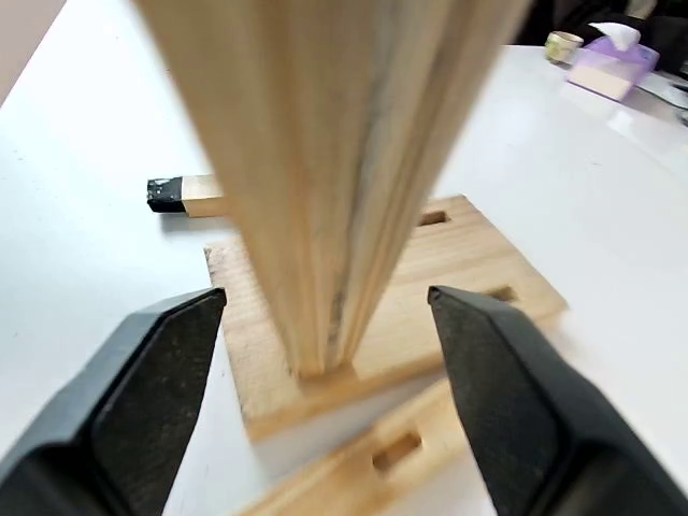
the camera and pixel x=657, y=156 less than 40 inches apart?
yes
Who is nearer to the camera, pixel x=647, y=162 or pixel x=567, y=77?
pixel x=647, y=162
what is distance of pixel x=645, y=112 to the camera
21.1 inches
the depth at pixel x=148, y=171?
12.5 inches
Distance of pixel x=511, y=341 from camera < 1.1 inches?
no
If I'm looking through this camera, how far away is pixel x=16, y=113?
14.3 inches
